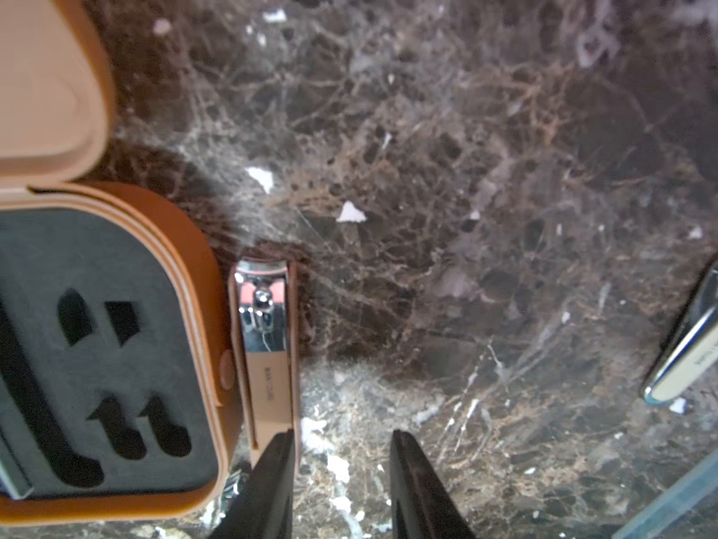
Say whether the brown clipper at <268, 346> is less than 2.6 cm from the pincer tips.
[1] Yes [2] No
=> 2
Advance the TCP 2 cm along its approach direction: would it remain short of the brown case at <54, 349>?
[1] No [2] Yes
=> 1
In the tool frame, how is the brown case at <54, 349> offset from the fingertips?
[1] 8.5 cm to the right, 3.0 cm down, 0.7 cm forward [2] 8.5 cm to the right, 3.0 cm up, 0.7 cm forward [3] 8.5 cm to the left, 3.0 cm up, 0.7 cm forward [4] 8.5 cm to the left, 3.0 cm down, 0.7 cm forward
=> 3
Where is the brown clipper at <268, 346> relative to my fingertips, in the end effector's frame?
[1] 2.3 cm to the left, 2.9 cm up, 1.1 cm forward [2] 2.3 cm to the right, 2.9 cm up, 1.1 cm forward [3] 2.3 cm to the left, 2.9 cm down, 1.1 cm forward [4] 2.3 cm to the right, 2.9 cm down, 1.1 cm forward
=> 1
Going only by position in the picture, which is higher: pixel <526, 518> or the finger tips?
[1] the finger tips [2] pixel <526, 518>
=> 1
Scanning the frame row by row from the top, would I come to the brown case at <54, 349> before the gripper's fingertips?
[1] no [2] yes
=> 2
